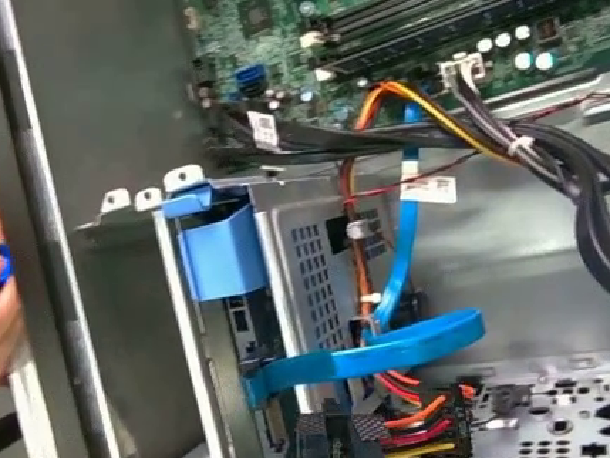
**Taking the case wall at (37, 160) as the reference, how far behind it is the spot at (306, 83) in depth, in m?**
0.109 meters.

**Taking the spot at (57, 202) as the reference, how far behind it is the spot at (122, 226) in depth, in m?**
0.048 meters.

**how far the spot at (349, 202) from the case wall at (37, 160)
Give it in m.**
0.133 meters.

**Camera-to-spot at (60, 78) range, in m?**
0.240 meters.

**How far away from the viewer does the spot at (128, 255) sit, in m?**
0.275 meters.

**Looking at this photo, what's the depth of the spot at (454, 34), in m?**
0.275 meters.

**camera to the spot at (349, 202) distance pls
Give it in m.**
0.262 meters.

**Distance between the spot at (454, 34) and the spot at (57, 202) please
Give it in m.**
0.198 meters.

